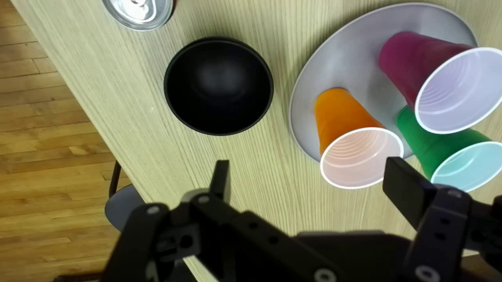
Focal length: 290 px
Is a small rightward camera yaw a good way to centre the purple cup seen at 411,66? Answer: yes
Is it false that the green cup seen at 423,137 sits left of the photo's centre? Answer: yes
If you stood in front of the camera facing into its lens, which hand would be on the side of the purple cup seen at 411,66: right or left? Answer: left
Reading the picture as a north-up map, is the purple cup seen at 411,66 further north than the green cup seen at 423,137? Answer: yes
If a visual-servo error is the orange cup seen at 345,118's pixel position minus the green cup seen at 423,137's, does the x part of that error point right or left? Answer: left
